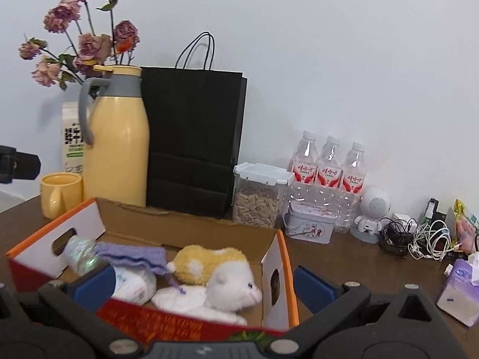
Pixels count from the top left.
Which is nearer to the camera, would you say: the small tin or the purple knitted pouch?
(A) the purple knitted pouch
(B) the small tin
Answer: A
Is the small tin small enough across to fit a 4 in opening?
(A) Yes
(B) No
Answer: A
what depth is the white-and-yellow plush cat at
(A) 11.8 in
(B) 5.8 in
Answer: A
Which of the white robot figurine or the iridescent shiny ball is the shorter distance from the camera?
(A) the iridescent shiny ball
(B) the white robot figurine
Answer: A
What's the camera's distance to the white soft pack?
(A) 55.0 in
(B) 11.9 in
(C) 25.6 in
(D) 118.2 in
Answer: B
